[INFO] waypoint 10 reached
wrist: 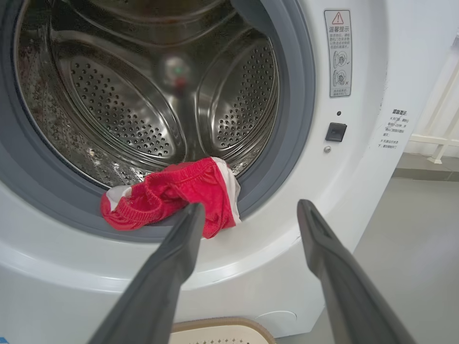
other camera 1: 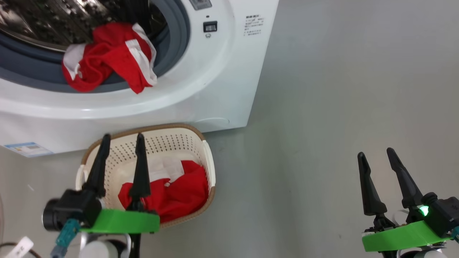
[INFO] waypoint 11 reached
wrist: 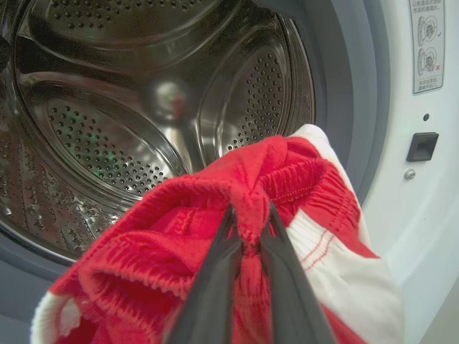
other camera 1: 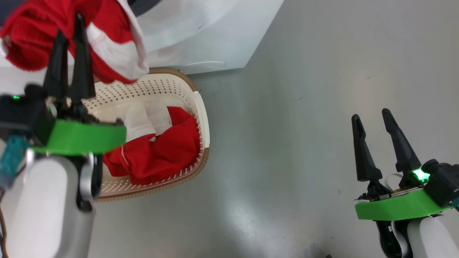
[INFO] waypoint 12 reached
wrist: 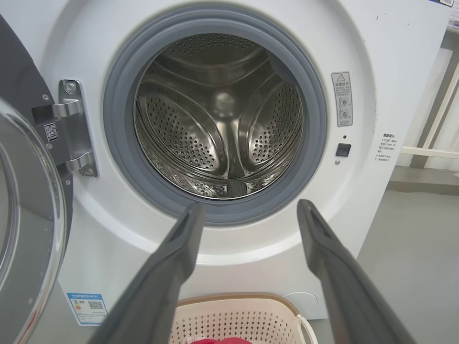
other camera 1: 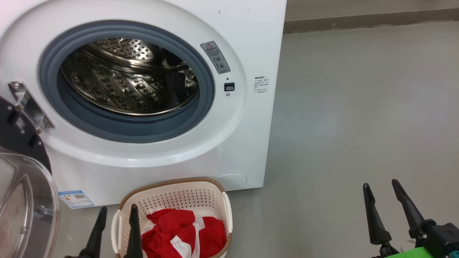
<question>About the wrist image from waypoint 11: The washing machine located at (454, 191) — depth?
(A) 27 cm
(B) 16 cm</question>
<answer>B</answer>
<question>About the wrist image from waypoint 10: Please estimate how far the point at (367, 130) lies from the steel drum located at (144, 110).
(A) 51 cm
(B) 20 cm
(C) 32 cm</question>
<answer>A</answer>
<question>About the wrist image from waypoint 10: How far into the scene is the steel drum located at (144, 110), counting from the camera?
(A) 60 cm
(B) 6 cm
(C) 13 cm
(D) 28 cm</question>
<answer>A</answer>
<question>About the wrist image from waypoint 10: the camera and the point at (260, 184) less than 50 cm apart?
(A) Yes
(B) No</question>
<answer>A</answer>
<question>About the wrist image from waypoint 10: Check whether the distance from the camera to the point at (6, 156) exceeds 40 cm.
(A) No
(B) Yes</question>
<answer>A</answer>
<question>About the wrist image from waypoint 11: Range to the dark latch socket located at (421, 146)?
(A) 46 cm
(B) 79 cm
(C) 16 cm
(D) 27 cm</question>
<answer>C</answer>
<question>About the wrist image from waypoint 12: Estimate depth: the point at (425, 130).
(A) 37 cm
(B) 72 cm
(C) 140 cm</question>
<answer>C</answer>
